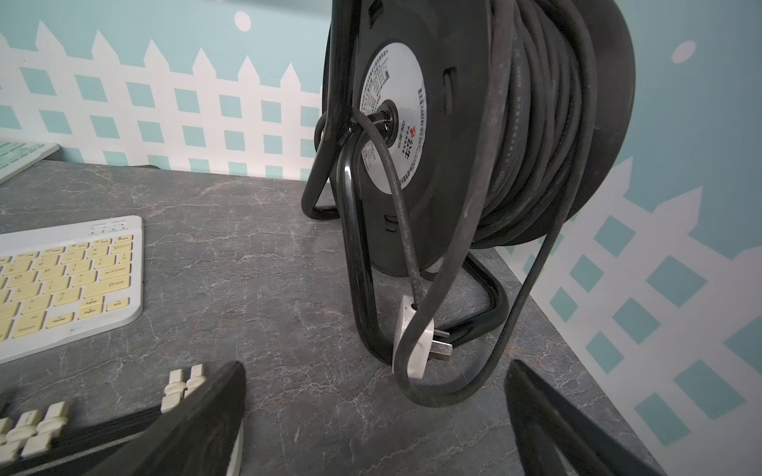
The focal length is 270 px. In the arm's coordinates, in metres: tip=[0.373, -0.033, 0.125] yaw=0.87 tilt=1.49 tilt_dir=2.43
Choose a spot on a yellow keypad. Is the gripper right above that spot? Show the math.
Yellow keypad: pixel (64, 318)
Where the gripper would land: below the image
Offset right in the image ≈ -0.230 m
Offset up in the image ≈ 0.086 m
Image right, in the arm's axes = (cos(yaw), sin(yaw)) = (cos(0.87), sin(0.87)) = (0.645, 0.764)
Image up, in the arm's axes = (-sin(yaw), cos(yaw)) = (-0.764, 0.645)
Move = offset right · image right + offset up · image up = -0.230 · (0.645, 0.764) + 0.086 · (-0.764, 0.645) = (-0.214, -0.120) m
New position = tip + move = (0.373, -0.033) + (-0.214, -0.120) = (0.159, -0.153) m
Distance to move = √((-0.214)² + (-0.120)²) = 0.245 m
Lined up (within 0.02 m)? 0.245 ≥ 0.02, so no
